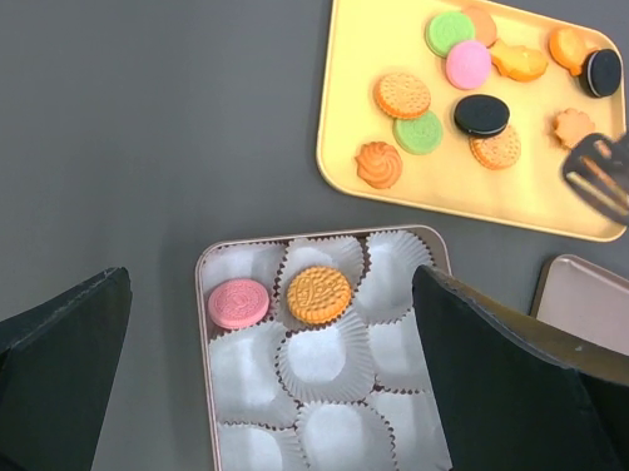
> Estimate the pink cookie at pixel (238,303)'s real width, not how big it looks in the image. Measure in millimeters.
44 millimeters
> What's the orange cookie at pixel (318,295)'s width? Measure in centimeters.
4.9 centimeters
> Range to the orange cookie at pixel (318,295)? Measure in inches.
14.5 inches
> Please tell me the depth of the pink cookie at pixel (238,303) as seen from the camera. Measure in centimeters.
35.4 centimeters
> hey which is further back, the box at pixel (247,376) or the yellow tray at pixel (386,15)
the yellow tray
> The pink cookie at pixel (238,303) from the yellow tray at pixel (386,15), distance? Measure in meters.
0.301 meters
